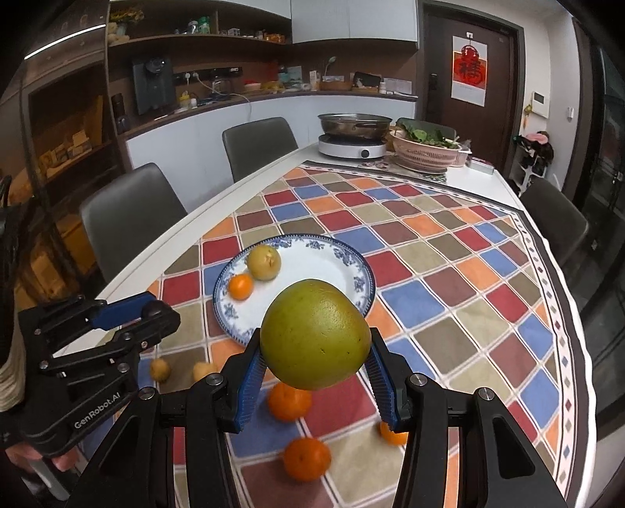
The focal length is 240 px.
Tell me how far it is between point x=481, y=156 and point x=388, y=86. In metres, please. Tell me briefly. The distance separating point x=481, y=156 and point x=388, y=86 is roughly 1.072 m.
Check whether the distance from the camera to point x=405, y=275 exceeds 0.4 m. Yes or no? no
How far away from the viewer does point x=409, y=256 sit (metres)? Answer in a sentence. As far as I can tell, point x=409, y=256 is 0.368 m from the camera.
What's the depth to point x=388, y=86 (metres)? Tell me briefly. From the lens, point x=388, y=86 is about 1.522 m away.
